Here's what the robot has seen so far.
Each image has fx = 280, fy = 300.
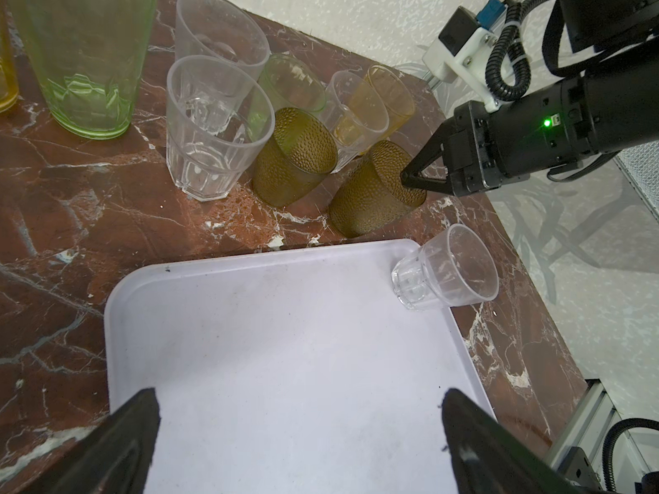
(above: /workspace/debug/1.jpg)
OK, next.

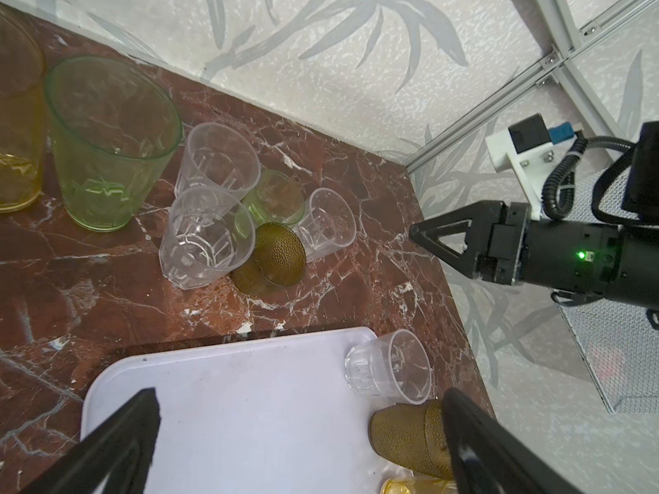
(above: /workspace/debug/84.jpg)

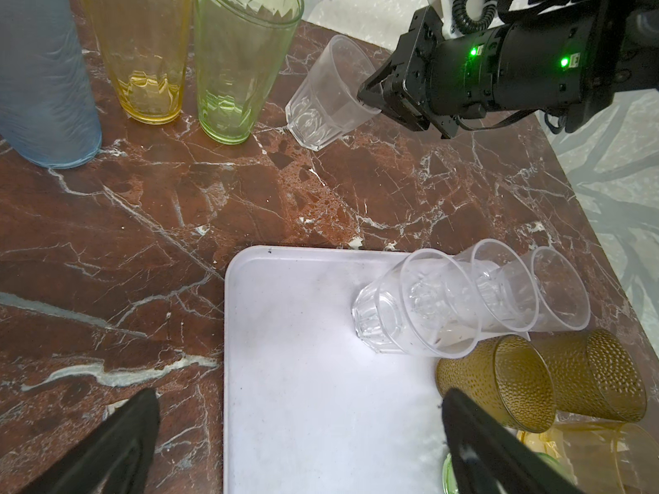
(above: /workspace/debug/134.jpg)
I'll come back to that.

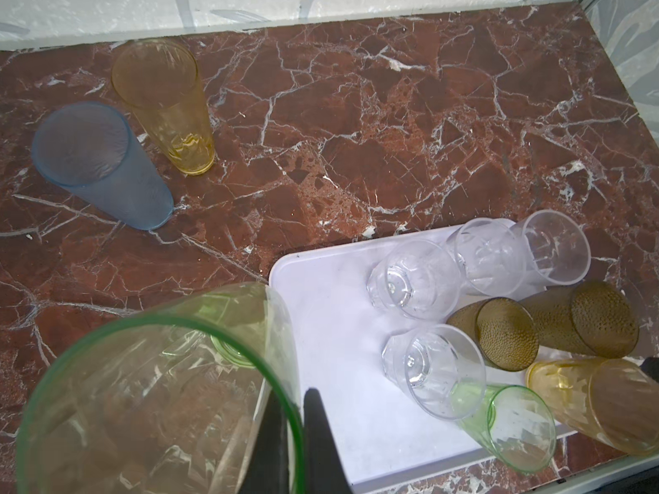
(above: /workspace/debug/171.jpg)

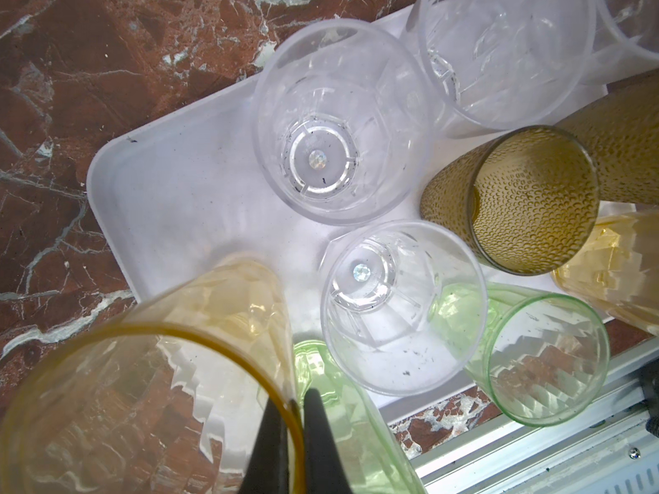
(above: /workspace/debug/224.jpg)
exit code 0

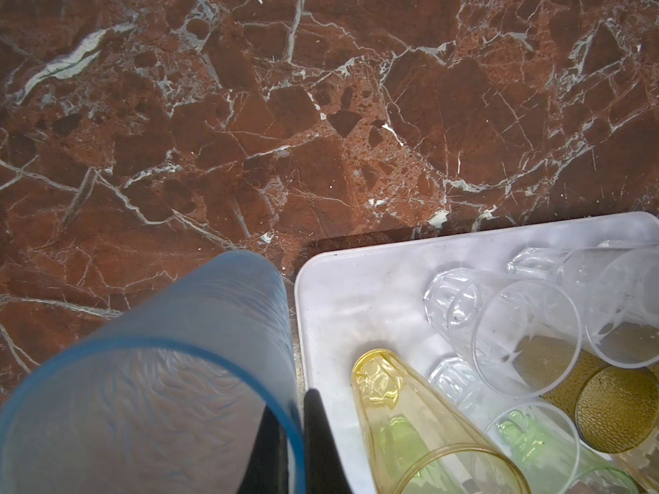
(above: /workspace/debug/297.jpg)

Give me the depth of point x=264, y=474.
5.9 cm
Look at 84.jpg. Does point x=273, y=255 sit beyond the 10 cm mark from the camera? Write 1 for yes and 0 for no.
1
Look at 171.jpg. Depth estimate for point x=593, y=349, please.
32.0 cm
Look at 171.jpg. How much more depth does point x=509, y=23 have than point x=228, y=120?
15.7 cm
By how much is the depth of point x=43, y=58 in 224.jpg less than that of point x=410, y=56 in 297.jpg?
9.6 cm
